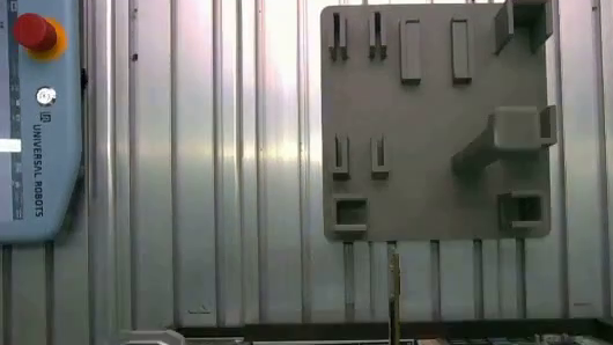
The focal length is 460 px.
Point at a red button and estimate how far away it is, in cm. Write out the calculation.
Location: (35, 31)
Edges: (27, 48), (43, 17)
Size in pixels = sqrt((43 - 27)**2 + (48 - 17)**2) = 35 px
Real size ~ 2.9 cm
Distance from the camera = focal length * real size / size in pixels = 460 * 2.9 / 35 = 38.1 cm
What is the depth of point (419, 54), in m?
0.412
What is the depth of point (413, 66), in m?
0.411
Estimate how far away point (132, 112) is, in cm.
42.8
